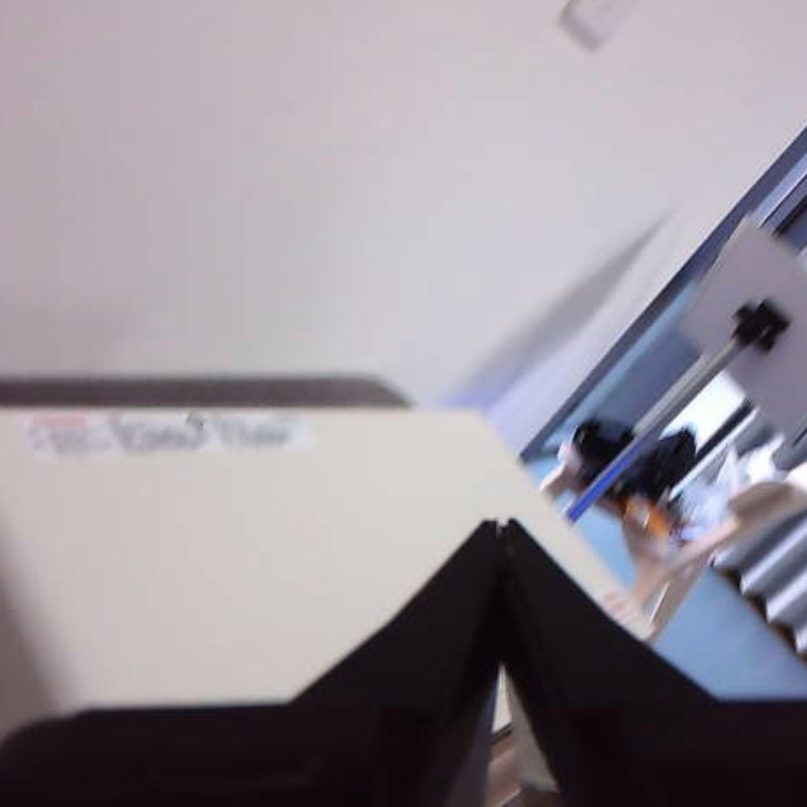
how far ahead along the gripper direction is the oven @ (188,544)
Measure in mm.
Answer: 201 mm
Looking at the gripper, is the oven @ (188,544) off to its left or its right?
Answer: left
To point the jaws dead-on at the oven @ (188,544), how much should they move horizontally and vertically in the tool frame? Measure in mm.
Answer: left: 137 mm and down: 118 mm
